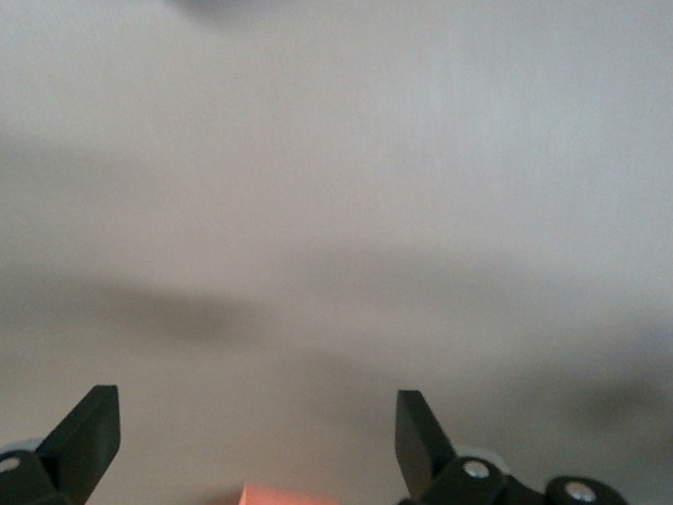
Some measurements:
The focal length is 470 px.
What's the remaining forward stroke to the orange block? (Unit: cm) Return JSON.
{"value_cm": 10.6}
